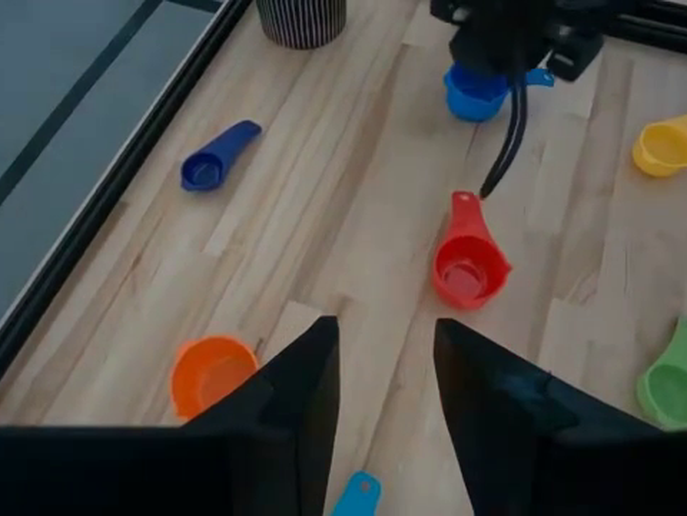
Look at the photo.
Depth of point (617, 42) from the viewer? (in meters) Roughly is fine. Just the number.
0.67

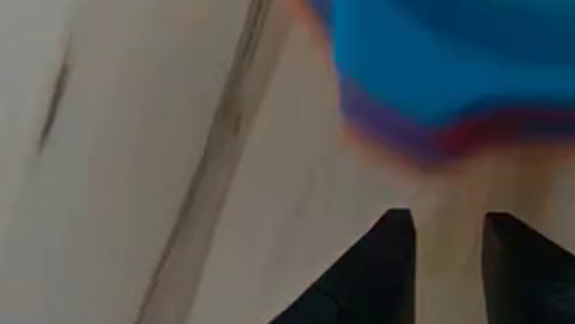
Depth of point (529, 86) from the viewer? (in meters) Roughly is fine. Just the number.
0.07

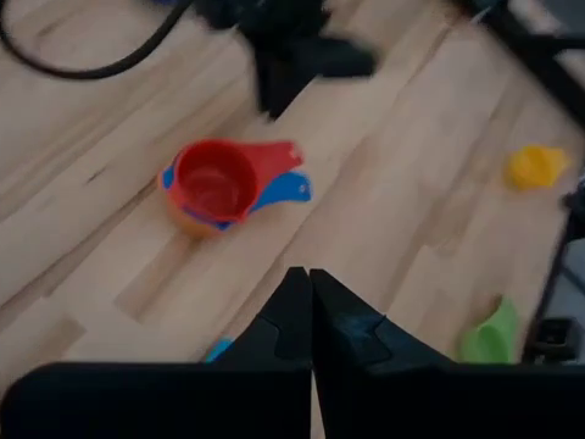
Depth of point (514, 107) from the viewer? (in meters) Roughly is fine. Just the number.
0.66

